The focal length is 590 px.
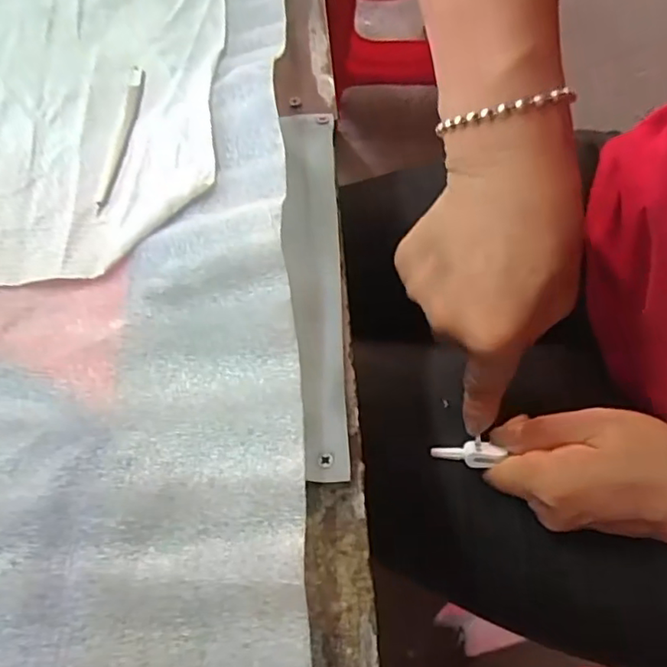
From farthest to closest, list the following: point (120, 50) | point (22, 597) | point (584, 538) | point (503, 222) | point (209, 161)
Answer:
point (120, 50) > point (584, 538) > point (209, 161) > point (503, 222) > point (22, 597)

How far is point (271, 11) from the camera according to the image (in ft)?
1.202

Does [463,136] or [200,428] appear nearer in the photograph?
[200,428]

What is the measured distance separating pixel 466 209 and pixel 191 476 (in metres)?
0.165

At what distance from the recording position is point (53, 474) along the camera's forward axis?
222 millimetres

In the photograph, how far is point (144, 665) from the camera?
0.641ft

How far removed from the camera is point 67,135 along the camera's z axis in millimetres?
315

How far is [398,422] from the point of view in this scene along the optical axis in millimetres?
344

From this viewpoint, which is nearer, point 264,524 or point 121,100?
point 264,524

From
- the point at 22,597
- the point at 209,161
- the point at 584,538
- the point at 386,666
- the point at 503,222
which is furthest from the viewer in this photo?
the point at 386,666

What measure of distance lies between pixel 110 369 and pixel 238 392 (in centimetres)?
5.7

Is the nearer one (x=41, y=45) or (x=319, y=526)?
(x=319, y=526)

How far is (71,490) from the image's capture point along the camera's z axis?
0.220 metres

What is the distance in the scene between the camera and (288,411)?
224 mm

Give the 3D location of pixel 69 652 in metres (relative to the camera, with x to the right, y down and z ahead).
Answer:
(-0.088, 0.106, 0.195)

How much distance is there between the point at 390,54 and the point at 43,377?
109.4cm

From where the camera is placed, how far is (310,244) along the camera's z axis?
0.941 ft

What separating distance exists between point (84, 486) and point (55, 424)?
31 mm

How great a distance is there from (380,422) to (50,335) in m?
0.182

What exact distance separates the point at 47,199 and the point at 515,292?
0.232 metres

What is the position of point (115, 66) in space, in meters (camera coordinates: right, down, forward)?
(-0.129, -0.158, 0.347)

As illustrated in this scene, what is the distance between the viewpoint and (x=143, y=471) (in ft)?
0.729

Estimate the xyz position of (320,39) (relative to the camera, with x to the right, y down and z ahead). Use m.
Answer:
(-0.008, -0.184, 0.366)
